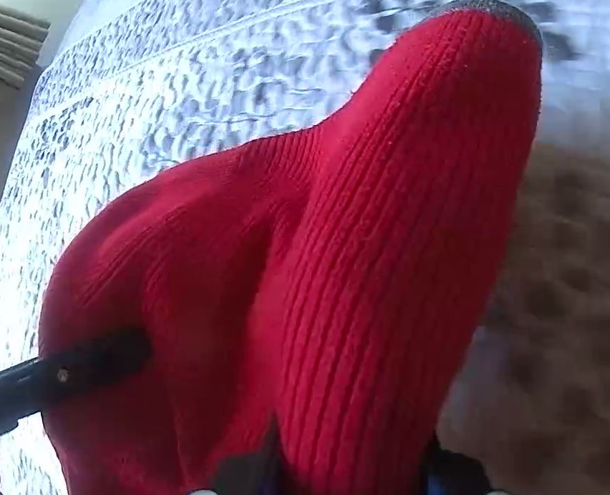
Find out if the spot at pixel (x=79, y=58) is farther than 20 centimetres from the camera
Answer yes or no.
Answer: Yes.
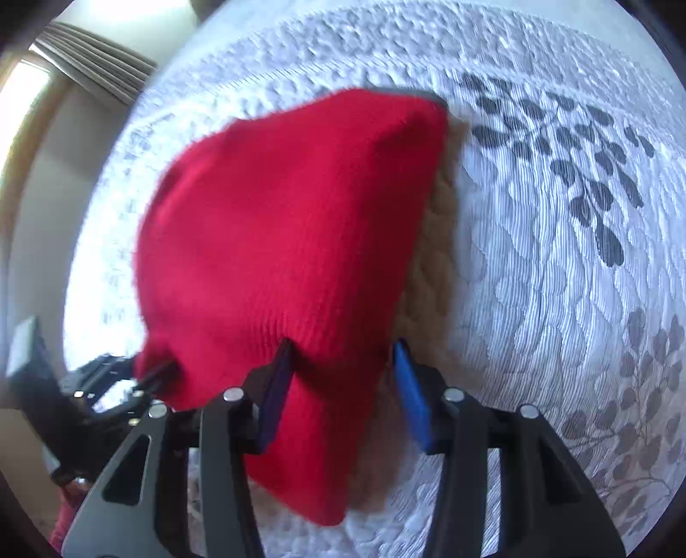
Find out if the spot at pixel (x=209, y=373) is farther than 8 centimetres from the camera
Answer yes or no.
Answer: Yes.
